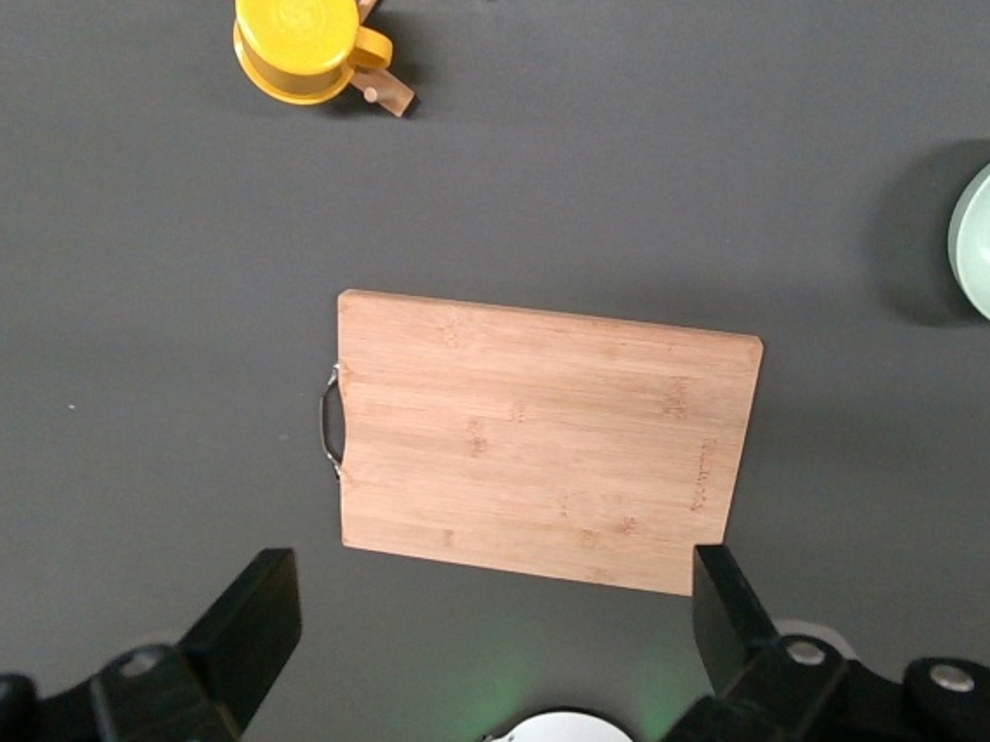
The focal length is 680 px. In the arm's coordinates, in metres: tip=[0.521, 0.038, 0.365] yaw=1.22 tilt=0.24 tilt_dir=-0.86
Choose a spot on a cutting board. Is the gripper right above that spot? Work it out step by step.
Cutting board: at (532, 441)
Where the gripper would land: (583, 274)
Error right in the picture ≈ -0.041 m
Error up in the picture ≈ -0.136 m
Picture right, in the arm's axes = (cos(yaw), sin(yaw)) = (cos(1.22), sin(1.22)) = (0.344, 0.939)
Picture up, in the arm's axes = (-sin(yaw), cos(yaw)) = (-0.939, 0.344)
Move = error right × picture right + error up × picture up = -0.041 × (0.344, 0.939) + (-0.136) × (-0.939, 0.344) = (0.114, -0.085) m
Target = tip + move = (0.521, 0.038) + (0.114, -0.085) = (0.635, -0.047) m
Length of the move = √(0.114² + (-0.085)²) = 0.142 m
Lined up (within 0.02 m)? 0.142 ≥ 0.02, so no
